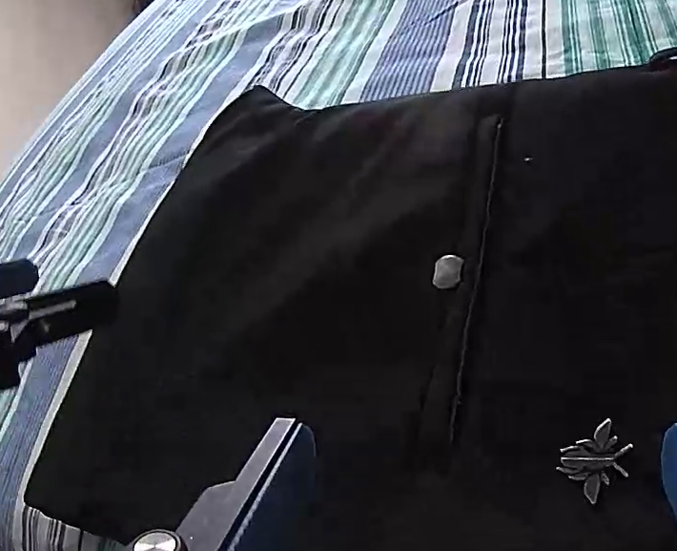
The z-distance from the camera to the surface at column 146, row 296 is 268 millimetres.
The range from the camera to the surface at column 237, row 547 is 79 millimetres.
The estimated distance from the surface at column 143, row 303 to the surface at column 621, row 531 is 221 millimetres.
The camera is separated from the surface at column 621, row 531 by 117 millimetres.
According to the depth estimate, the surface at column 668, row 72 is 170 millimetres from the camera.
